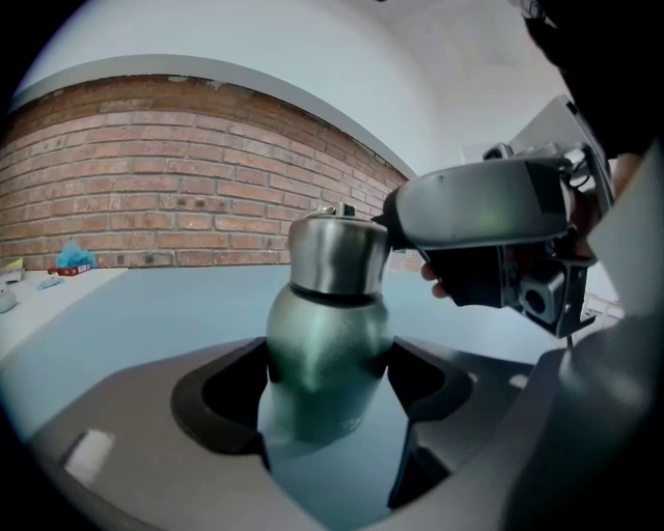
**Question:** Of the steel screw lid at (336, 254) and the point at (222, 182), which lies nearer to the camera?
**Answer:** steel screw lid at (336, 254)

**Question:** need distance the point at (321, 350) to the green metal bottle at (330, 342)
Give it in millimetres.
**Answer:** 6

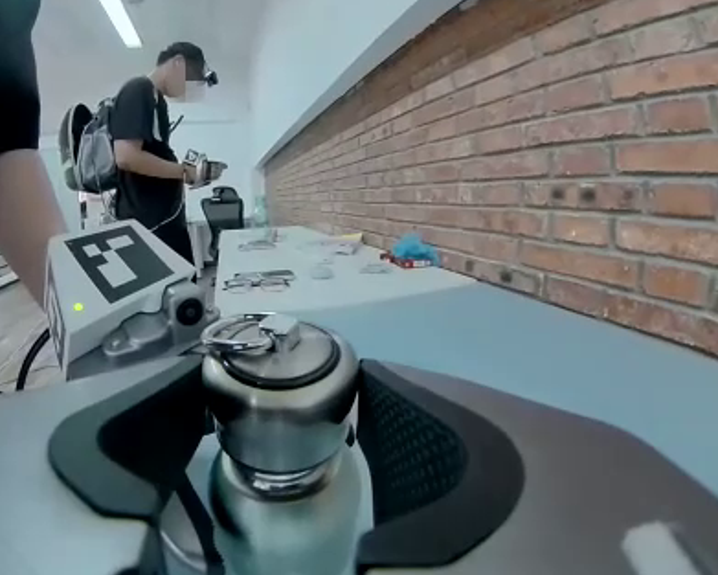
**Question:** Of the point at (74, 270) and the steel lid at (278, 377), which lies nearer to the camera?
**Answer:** steel lid at (278, 377)

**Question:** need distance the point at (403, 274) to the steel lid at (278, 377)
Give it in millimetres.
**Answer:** 672

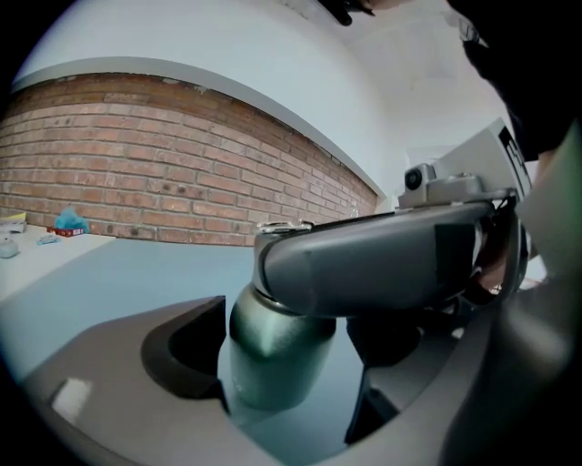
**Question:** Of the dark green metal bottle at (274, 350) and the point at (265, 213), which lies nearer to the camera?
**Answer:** dark green metal bottle at (274, 350)

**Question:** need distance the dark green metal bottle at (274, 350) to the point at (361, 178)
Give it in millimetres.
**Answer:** 1348

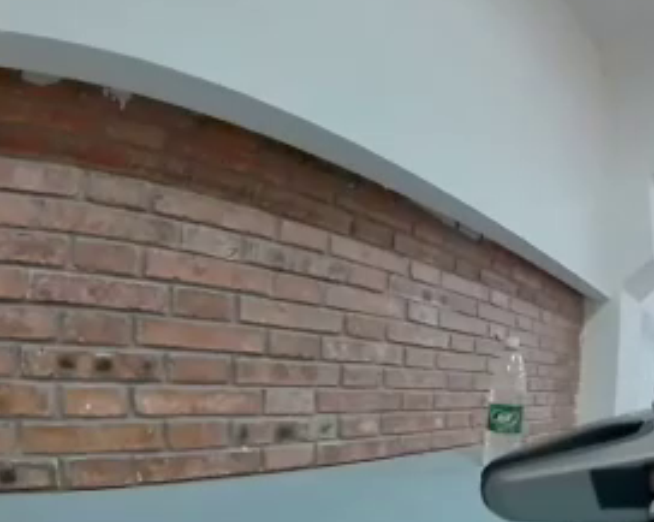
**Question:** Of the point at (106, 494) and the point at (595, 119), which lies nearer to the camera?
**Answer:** point at (106, 494)

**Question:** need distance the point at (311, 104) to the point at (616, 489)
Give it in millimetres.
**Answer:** 739

